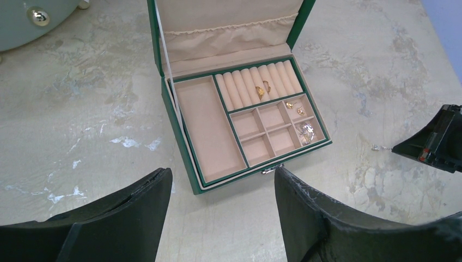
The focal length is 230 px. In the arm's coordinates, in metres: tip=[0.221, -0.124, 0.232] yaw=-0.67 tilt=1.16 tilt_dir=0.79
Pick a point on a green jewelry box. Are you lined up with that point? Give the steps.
Green jewelry box: at (245, 126)
Spot straight below the gripper: (190, 194)
Error right in the image ≈ 0.074 m
Error up in the image ≈ 0.100 m
Image right, in the arm's axes = (cos(yaw), sin(yaw)) = (cos(-0.67), sin(-0.67)) = (0.784, -0.621)
Image up, in the arm's axes = (-sin(yaw), cos(yaw)) = (0.621, 0.784)
Move = error right * image right + error up * image up = 0.074 * (0.784, -0.621) + 0.100 * (0.621, 0.784) = (0.120, 0.032) m
Goal = tip + move = (0.221, -0.124) + (0.120, 0.032) = (0.341, -0.092) m
Distance to move = sqrt(0.120^2 + 0.032^2) = 0.124 m
Lined up (within 0.02 m)? 0.124 >= 0.02, so no
